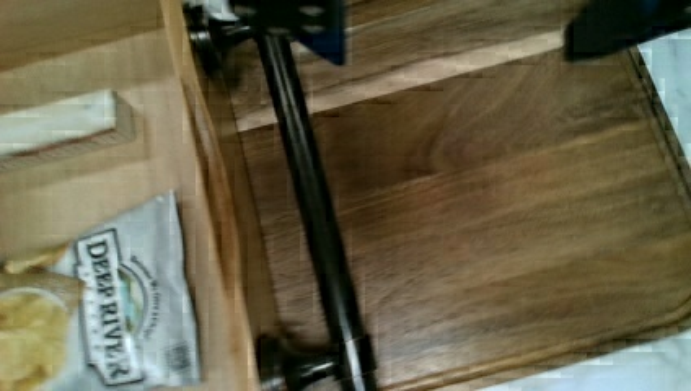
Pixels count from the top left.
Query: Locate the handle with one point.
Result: (x=315, y=202)
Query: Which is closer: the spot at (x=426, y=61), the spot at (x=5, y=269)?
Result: The spot at (x=5, y=269)
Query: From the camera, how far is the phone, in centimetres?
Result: Not in view
